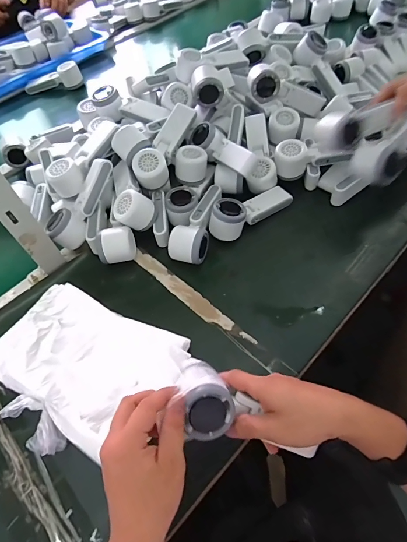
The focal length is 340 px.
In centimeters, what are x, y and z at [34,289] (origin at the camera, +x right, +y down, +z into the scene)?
(-28.3, 3.2, 56.5)

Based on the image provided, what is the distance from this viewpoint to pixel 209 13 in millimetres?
1357

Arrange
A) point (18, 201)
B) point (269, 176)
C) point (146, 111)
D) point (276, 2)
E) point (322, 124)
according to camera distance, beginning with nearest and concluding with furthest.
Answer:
point (18, 201)
point (322, 124)
point (269, 176)
point (146, 111)
point (276, 2)

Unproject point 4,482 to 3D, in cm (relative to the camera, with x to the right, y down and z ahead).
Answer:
(-24.7, 26.2, 42.0)

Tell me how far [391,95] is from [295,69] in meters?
0.297

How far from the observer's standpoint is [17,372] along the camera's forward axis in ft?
1.435

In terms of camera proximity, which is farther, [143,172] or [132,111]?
[132,111]

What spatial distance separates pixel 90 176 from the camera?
23.29 inches

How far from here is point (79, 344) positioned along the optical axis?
0.448m

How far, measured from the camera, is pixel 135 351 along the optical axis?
0.442 metres

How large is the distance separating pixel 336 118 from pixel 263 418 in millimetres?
459

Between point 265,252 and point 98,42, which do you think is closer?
point 265,252

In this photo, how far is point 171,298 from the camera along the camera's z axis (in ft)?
1.786

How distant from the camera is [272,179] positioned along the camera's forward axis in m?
0.626

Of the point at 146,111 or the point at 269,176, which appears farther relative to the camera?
the point at 146,111

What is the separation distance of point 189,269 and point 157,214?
0.113m

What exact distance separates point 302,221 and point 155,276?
28.3cm

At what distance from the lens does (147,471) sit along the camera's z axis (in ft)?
0.924

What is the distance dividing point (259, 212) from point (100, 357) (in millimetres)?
355

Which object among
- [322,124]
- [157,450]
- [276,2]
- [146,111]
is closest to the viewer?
[157,450]

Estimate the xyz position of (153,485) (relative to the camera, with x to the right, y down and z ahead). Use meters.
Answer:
(-0.041, 0.176, 0.278)

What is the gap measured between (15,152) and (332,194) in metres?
0.671

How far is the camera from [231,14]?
4.741 feet
